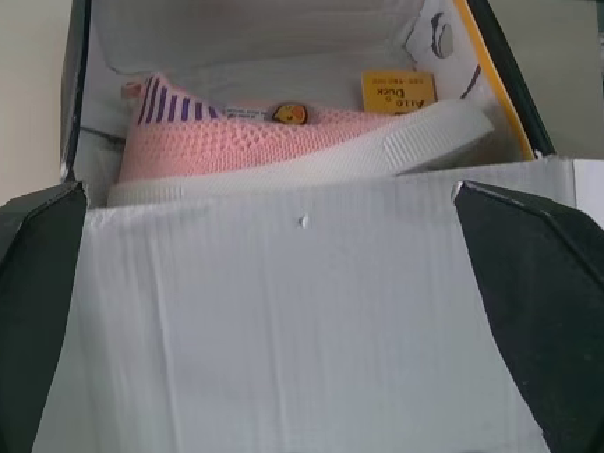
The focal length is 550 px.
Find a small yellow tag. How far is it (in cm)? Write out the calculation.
Position in the image: (392, 92)
Opposite edges: (363, 92), (434, 92)
Span in the image = 434 - 363 = 71 px
Real span ~ 3.2 cm
Distance = focal length * real span / span in the image = 550 * 3.2 / 71 = 24.8 cm
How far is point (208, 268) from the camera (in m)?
0.172
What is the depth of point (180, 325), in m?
0.172
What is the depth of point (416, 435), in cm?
17.9
